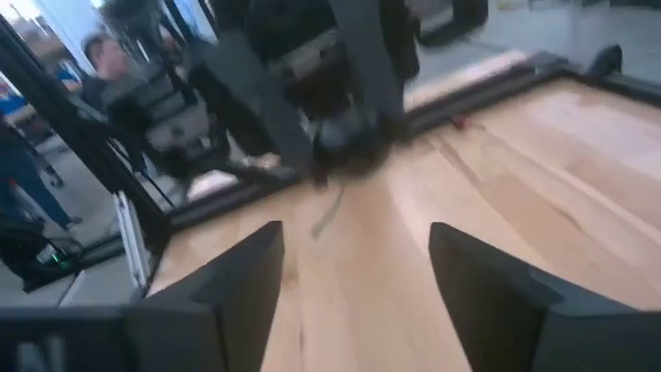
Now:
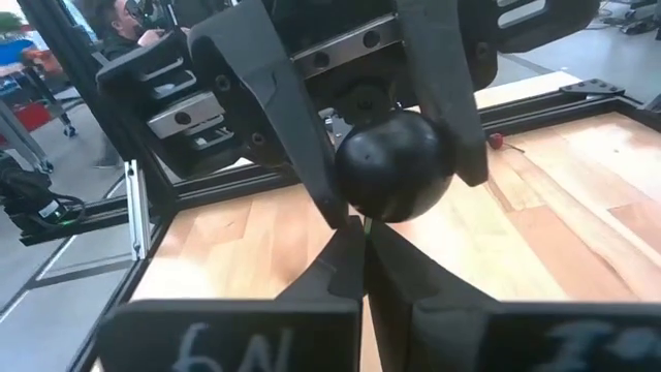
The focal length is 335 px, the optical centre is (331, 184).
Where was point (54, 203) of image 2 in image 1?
[49, 246]
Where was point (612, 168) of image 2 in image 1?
[564, 129]
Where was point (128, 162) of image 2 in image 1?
[116, 195]
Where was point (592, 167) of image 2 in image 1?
[546, 132]
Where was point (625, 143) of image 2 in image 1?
[574, 105]
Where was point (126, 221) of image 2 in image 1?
[123, 253]
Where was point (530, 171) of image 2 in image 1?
[492, 143]
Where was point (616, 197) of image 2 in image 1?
[569, 155]
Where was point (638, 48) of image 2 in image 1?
[594, 16]
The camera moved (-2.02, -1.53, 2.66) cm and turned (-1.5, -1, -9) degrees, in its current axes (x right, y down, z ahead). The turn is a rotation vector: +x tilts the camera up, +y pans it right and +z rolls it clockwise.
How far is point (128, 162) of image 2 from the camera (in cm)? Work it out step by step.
In image 1: (116, 195)
Lens distortion: small
Corrected for the turn = (116, 195) rotated by (1.5, 1, 9) degrees = (126, 153)
Disparity in y = 153 - 162 = -9 px, too small to triangulate
Depth by eye ~ 51.4 cm
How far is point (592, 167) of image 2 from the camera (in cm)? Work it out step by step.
In image 1: (546, 132)
Lens distortion: small
Corrected for the turn = (546, 132) rotated by (1.5, 1, 9) degrees = (561, 158)
Disparity in x = 561 - 592 = -31 px
Pixels from centre = 561 - 331 = 230 px
Depth = (focal length * move right - pixels from centre * move ahead) / disparity = (335 * (-2.02) - 230 * 2.66) / (-31) = (-676.7 - 611.8) / (-31) = -1288.5 / (-31) = 41.6 cm
